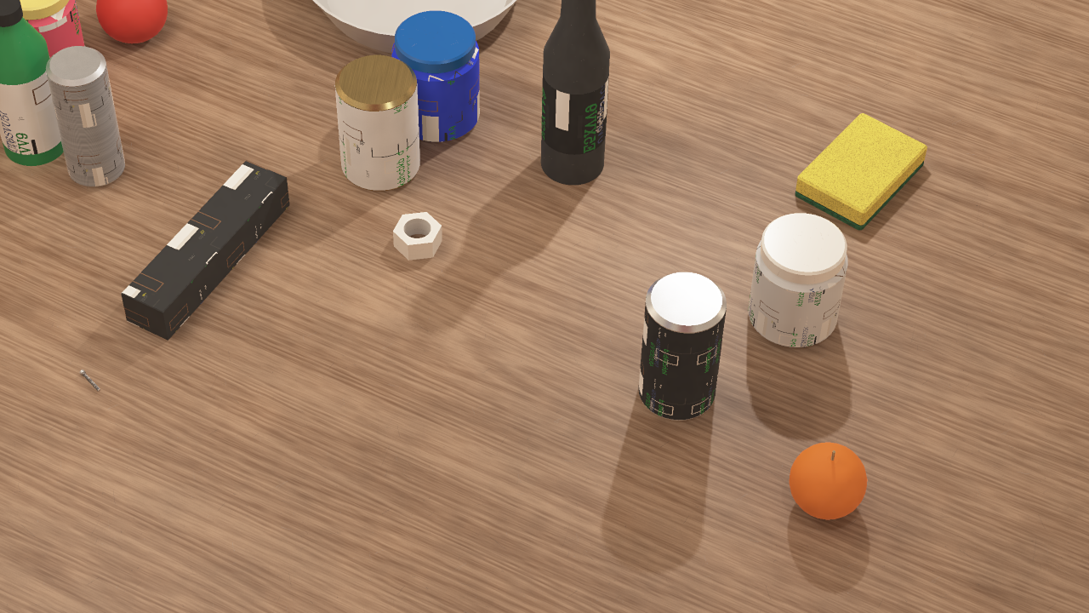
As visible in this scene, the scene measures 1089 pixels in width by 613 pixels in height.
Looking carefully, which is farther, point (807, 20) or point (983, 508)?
point (807, 20)

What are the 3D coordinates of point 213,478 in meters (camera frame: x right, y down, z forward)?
(-0.273, 0.142, 1.692)

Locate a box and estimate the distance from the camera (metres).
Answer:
(205, 250), 1.809 metres

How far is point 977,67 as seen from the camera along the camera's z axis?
6.703 feet

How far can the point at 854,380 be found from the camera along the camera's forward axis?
5.819ft

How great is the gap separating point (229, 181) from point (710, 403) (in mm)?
486

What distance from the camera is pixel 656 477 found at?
1.701 meters

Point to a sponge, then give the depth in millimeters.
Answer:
(860, 171), 1906 millimeters

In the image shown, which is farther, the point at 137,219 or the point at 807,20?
the point at 807,20

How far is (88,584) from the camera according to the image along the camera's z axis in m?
1.621

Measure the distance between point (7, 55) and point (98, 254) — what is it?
7.63 inches

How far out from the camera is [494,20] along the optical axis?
2.025 meters

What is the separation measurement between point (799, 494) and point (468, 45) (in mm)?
539

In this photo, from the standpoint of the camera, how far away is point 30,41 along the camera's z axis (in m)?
1.840

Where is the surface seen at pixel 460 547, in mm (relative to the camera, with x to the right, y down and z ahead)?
(-67, 193, 1651)

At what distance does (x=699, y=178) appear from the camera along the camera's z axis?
1.933 meters

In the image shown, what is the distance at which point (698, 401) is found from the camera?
172.2 cm

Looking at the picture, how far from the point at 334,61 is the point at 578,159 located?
29.3 centimetres

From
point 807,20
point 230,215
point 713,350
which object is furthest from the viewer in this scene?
point 807,20
